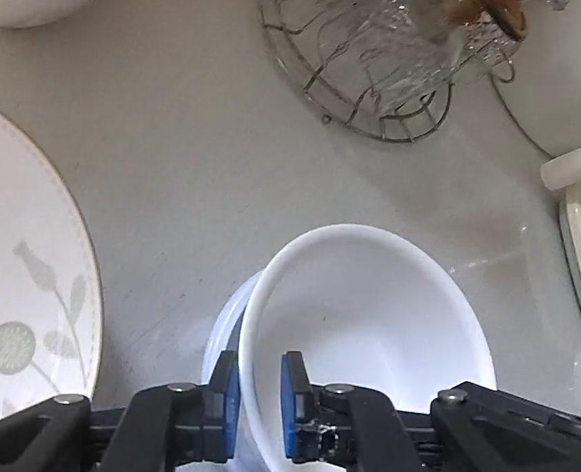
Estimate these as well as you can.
What is the distance between the camera and the countertop at (183, 171) (cm)? It's 26.9 cm away.
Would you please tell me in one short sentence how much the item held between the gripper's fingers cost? I'm sorry, but the photo doesn't show its price.
Depth to the white bowl at (368, 322), please. [cm] Somewhere near 21.6 cm.
I'd like the distance from the camera to the spot at pixel (385, 172). [cm] It's roughly 34.0 cm from the lens.
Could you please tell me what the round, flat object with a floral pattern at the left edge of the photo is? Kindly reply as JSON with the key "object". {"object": "plate"}
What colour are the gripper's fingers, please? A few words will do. Mostly black.
Guess how far the spot at pixel (175, 44) is from the lens. [cm] Somewhere near 28.7 cm.
